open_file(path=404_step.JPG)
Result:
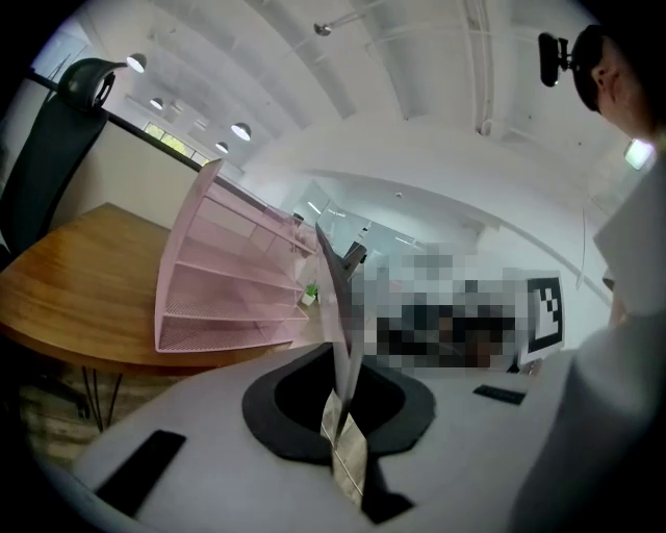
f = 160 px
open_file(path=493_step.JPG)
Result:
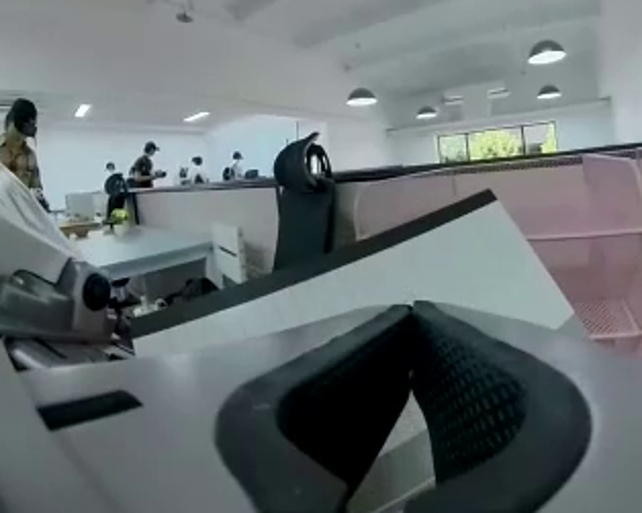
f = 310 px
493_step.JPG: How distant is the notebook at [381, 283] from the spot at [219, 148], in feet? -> approximately 21 ft
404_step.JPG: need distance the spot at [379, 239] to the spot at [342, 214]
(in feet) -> approximately 5 ft
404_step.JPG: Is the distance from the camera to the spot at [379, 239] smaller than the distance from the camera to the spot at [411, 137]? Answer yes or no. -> no
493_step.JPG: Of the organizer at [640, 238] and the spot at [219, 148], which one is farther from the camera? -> the spot at [219, 148]
